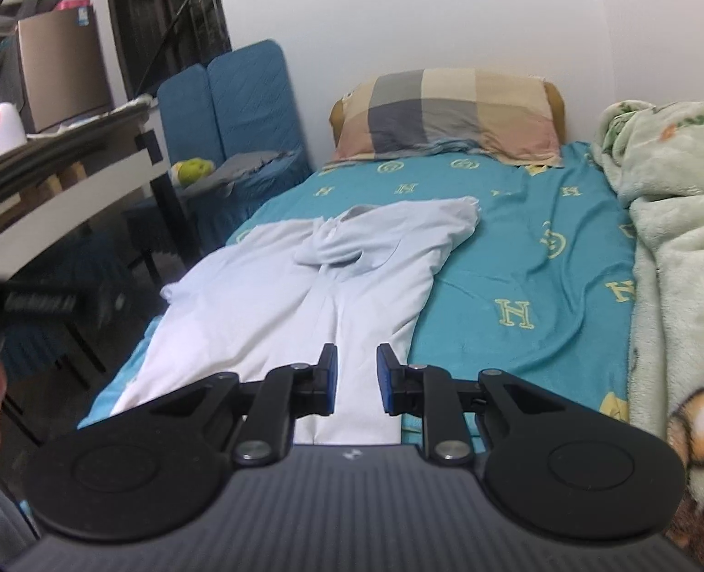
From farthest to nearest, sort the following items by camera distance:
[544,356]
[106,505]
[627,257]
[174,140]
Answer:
1. [174,140]
2. [627,257]
3. [544,356]
4. [106,505]

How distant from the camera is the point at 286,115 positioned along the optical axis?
1.28 m

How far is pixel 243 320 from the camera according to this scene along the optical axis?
1.357 ft

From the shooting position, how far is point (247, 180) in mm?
1052

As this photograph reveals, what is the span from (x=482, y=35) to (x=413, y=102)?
0.42 m

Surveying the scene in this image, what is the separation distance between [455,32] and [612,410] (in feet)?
4.08

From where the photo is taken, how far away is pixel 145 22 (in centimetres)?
119.1

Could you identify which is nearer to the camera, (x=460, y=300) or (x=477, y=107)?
(x=460, y=300)

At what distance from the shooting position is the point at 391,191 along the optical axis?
2.317 feet

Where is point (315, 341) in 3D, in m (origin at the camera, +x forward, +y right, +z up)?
(0.334, -0.036, -0.055)

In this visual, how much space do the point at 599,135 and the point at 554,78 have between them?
1.680ft

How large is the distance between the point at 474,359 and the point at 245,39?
5.010 feet

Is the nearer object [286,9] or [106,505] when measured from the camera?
[106,505]

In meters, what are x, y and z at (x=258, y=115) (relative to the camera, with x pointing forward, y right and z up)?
(1.271, -0.399, 0.715)

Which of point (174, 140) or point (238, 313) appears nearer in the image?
point (238, 313)

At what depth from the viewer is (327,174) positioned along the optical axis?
2.990 ft

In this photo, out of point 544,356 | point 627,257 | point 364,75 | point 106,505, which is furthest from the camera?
point 364,75

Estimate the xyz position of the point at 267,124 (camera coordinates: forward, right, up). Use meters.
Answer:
(1.288, -0.357, 0.679)

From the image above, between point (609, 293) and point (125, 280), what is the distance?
1467mm

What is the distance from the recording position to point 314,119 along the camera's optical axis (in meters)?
1.29

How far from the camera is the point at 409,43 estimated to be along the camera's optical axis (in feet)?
3.28

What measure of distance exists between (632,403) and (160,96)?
1.87 meters

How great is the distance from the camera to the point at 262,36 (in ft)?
3.68
